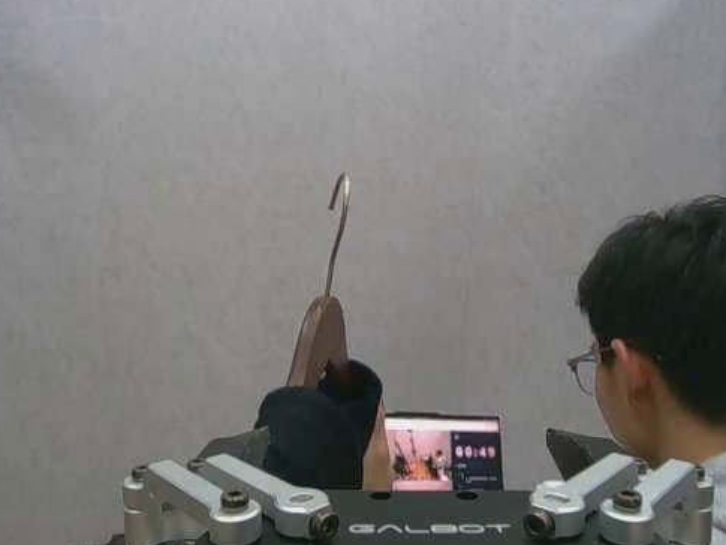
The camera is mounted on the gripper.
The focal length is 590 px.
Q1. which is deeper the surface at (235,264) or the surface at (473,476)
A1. the surface at (235,264)

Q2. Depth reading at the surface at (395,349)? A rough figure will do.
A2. 127 cm

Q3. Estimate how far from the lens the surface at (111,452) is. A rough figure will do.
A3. 118 cm

